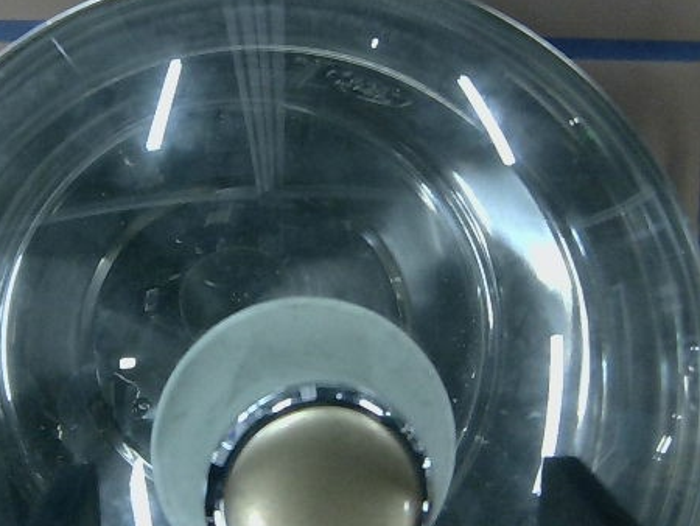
Looking through the camera, the brass knob is about 138 mm away.
